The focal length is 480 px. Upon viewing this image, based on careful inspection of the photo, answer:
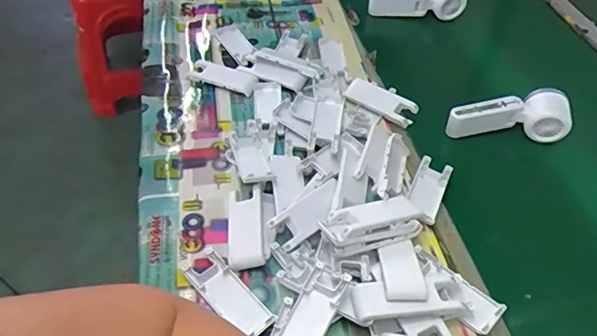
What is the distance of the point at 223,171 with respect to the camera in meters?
0.592

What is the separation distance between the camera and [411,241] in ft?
1.695

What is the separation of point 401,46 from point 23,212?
49.88 inches

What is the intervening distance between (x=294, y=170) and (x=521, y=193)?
299 millimetres

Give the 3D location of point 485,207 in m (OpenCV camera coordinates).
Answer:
(0.237, 0.050, 0.614)

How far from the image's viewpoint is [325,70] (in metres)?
0.723

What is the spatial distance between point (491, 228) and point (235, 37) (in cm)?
48.6

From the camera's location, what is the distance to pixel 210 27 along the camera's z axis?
818mm

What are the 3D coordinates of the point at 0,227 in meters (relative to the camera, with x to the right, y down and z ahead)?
(-0.941, 0.188, 1.528)

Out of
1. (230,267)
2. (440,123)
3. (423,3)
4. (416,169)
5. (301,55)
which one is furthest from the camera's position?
(423,3)

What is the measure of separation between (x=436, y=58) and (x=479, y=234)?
1.508ft

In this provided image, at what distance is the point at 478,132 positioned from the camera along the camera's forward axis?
0.675 metres

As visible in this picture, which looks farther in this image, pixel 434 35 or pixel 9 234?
pixel 9 234

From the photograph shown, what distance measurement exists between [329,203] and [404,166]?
13.0 centimetres

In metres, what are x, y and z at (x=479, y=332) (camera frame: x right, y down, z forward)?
(0.171, 0.156, 0.460)

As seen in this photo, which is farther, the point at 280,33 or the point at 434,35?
the point at 434,35

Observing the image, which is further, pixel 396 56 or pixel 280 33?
pixel 396 56

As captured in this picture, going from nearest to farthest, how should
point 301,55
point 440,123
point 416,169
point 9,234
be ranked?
point 416,169 → point 440,123 → point 301,55 → point 9,234

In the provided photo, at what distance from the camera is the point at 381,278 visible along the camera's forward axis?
18.76 inches

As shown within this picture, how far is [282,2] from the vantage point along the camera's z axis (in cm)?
88.2

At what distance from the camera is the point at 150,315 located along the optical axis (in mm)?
318

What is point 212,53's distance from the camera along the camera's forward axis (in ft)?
2.544

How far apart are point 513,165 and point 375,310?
0.329 m
